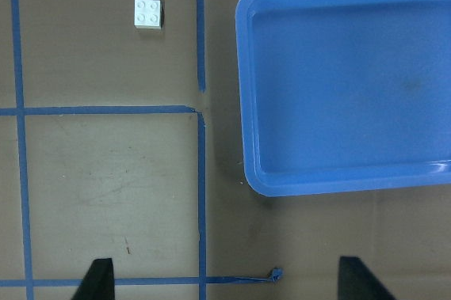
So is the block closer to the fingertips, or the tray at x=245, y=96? The tray.
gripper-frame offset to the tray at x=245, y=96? Right: 4.5 cm / up: 6.6 cm / forward: 30.8 cm.
